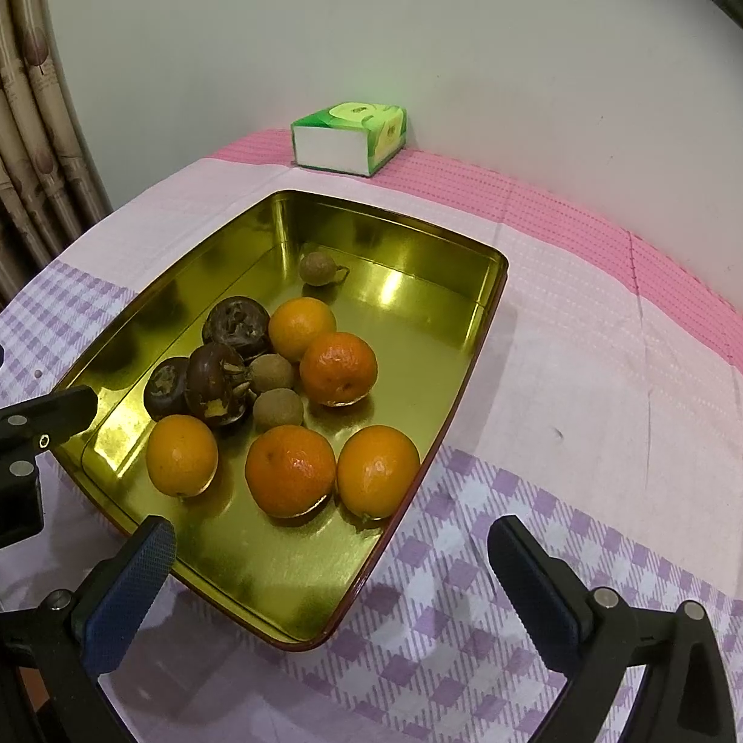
Q: Looking at a transparency of this image from its reverse side, is the cloth @ (625, 413) to the left or right?
A: Left
Q: If the camera had to face away from the cloth @ (625, 413), which way would it rotate, right or left?
A: Left
